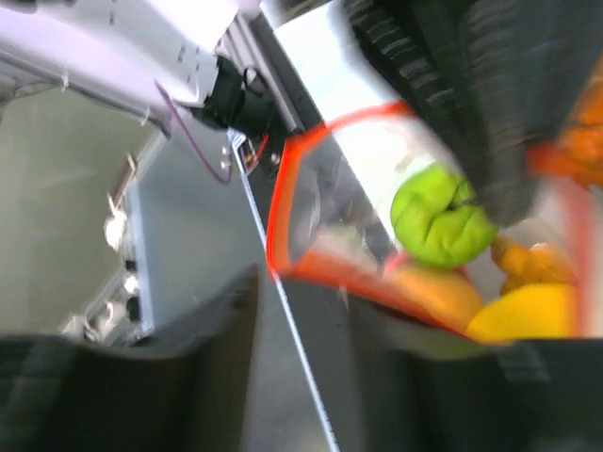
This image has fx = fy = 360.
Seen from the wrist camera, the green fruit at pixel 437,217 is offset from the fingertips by 8.3 cm to the right.
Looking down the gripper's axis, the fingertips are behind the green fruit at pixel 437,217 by 6.3 cm.
